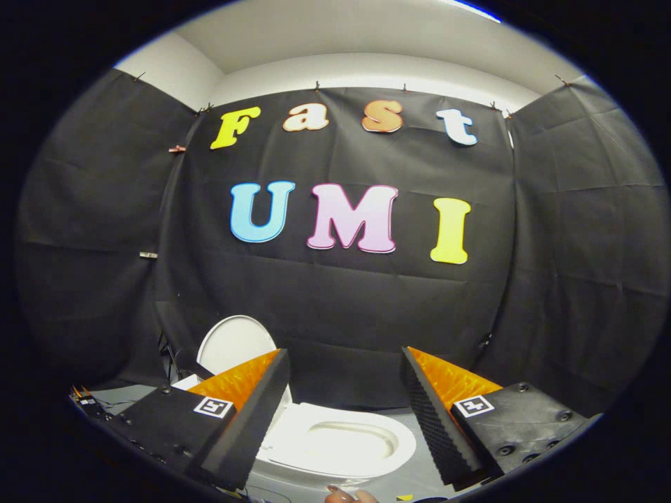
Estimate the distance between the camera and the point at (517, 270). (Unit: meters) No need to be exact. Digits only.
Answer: 0.73
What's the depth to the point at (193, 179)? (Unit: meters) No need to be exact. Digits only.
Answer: 1.04
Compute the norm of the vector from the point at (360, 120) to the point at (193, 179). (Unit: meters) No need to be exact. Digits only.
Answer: 0.95
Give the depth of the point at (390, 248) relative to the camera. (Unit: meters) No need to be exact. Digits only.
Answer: 0.84
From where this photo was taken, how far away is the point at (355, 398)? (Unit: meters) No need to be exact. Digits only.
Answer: 0.84
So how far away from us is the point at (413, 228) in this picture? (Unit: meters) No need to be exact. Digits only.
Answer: 0.84
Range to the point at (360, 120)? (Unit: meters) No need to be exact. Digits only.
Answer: 0.95
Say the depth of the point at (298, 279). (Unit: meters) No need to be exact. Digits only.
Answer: 0.89
